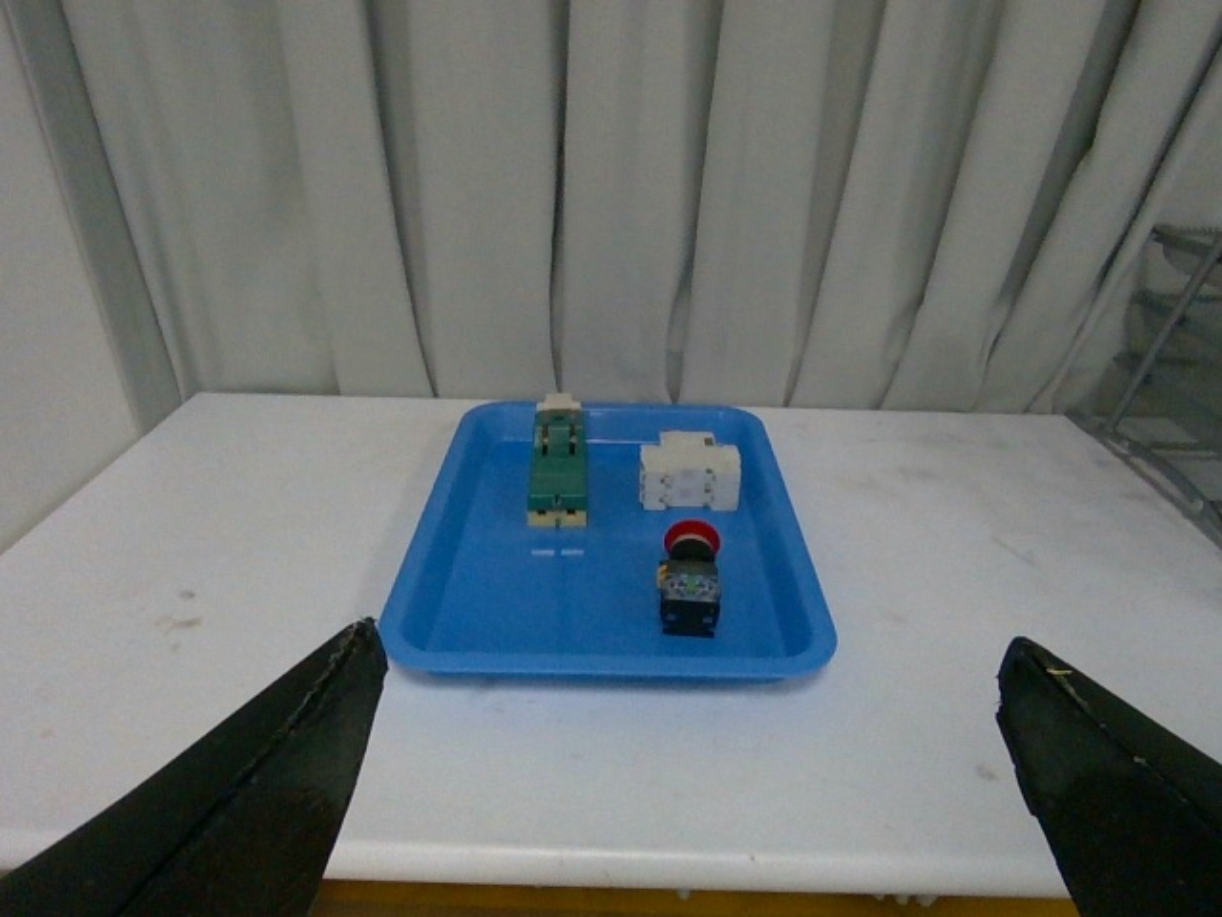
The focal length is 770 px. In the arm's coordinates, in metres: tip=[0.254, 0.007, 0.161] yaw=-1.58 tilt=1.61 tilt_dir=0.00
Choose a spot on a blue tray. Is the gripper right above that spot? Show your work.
Blue tray: pixel (493, 597)
Going straight down, the gripper lands: below the image
Error right in the image ≈ -0.081 m
Error up in the image ≈ 0.328 m
Image right, in the arm's axes = (cos(yaw), sin(yaw)) = (cos(-1.58), sin(-1.58)) = (-0.009, -1.000)
Image up, in the arm's axes = (-sin(yaw), cos(yaw)) = (1.000, -0.009)
Move = error right × image right + error up × image up = -0.081 × (-0.009, -1.000) + 0.328 × (1.000, -0.009) = (0.329, 0.078) m
New position = tip + move = (0.254, 0.007) + (0.329, 0.078) = (0.583, 0.085) m
Distance to move = √(0.329² + 0.078²) = 0.338 m
Lined up (within 0.02 m)? 0.338 ≥ 0.02, so no
